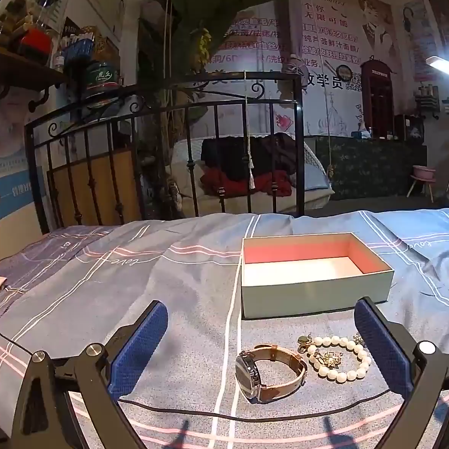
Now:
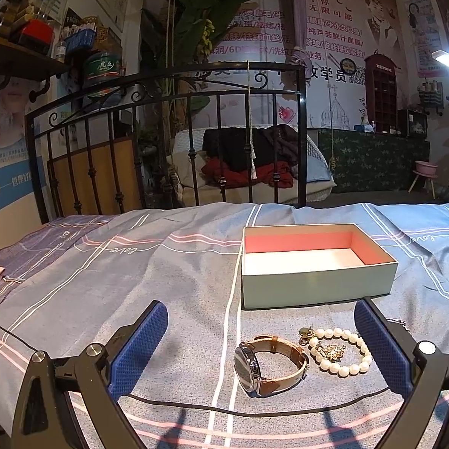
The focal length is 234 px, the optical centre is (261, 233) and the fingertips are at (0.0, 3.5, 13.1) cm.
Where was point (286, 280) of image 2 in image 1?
[284, 290]
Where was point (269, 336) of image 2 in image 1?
[269, 345]
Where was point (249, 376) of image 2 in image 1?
[249, 384]
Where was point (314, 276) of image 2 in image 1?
[312, 285]
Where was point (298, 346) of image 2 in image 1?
[296, 354]
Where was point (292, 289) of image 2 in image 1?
[290, 298]
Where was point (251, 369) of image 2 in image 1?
[252, 377]
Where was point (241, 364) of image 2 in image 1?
[242, 372]
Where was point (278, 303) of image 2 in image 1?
[277, 312]
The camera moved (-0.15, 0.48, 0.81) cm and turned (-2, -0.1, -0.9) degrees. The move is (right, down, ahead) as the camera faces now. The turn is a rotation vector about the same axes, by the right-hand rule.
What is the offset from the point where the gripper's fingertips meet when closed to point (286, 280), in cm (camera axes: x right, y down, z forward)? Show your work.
In image 1: (284, 290)
Lens distortion: small
With the camera's turn undone = (284, 290) rotated by (2, 0.1, 0.9) degrees = (283, 282)
Parallax in x = 283 - 286 = -3 px, too small to triangulate
Estimated depth ~ 25.4 cm
Right of the camera = (x - centre x) * depth / focal length = (286 - 261) * 25.4 / 234 = 2.7 cm
Down from the camera = (y - centre y) * depth / focal length = (280 - 233) * 25.4 / 234 = 5.1 cm
Offset = (right, down, depth) - fingertips = (2.7, 5.1, 25.4) - (0.0, 3.5, 13.1) = (2.7, 1.6, 12.3) cm
If I closed now, would that point be between the fingertips? no
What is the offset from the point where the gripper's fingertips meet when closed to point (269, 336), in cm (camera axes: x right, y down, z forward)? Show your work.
In image 1: (269, 345)
Lens distortion: too large to triangulate
Estimated depth ~ 20.2 cm
Right of the camera ~ 0.7 cm
Down from the camera ~ 9.6 cm
Offset = (right, down, depth) - fingertips = (0.7, 9.6, 20.2) - (0.0, 3.5, 13.1) = (0.7, 6.1, 7.1) cm
If I closed now, would that point be between the fingertips? no
